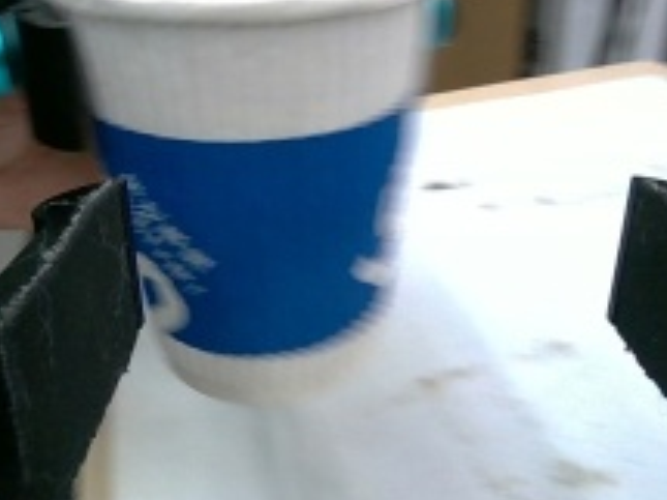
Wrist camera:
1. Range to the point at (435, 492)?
0.255 m
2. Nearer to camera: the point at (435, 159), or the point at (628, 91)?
the point at (435, 159)
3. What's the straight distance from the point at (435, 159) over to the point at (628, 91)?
0.229 m
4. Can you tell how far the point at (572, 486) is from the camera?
0.253 m
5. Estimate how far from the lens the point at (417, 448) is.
0.273 m
